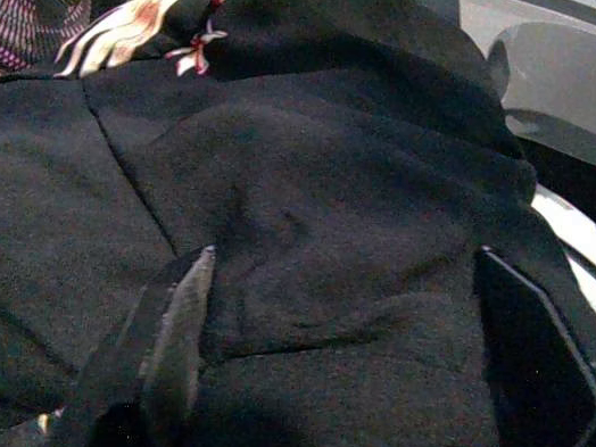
From where the picture was taken, the surface at <160, 180> is about 4.9 inches away.
The picture puts the surface at <433, 270> at a depth of 4.3 inches.
Weighing the surface at <327, 98> against the surface at <79, 175> for camera distance, the nearer is the surface at <79, 175>.
The segment joining the surface at <79, 175> and the surface at <79, 439> has a length of 3.1 inches.
Comparing how far the surface at <513, 19> and the surface at <200, 394> are from the camera, the nearer is the surface at <200, 394>.
A string stretched from the surface at <327, 98> to the surface at <513, 19> would measure 7.2 inches.
The surface at <160, 180> and the surface at <200, 394> sit about 2.3 inches from each other.
The z-distance from the camera to the surface at <79, 439> is 2.5 inches.
